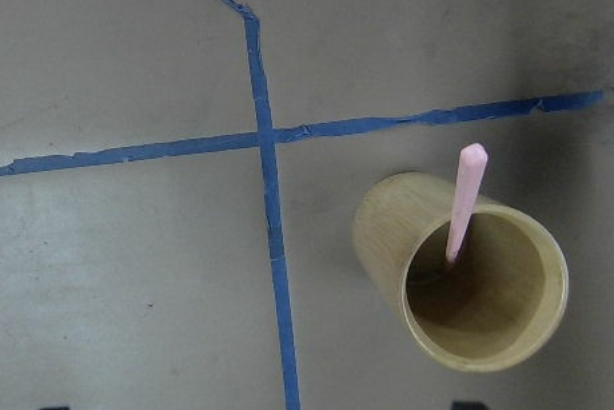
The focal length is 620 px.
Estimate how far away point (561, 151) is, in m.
0.404
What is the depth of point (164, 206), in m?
0.424
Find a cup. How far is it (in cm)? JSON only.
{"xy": [482, 314], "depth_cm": 34.4}
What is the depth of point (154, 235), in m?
0.428
